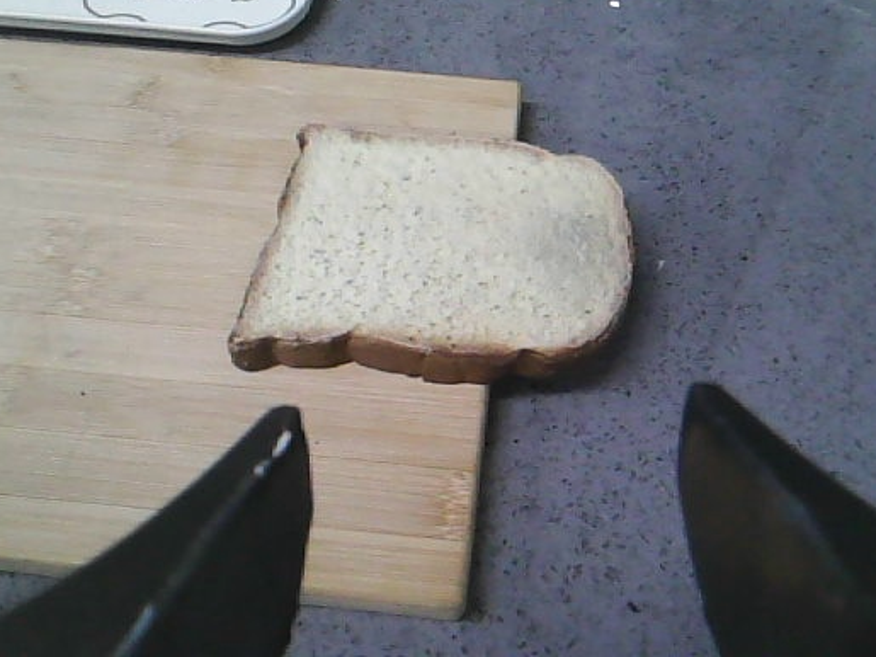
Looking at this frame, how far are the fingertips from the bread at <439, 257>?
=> 19.5 cm
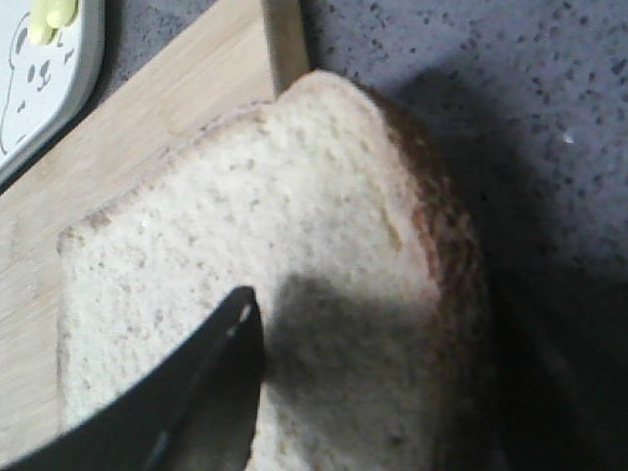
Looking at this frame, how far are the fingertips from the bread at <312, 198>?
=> 3.0 cm
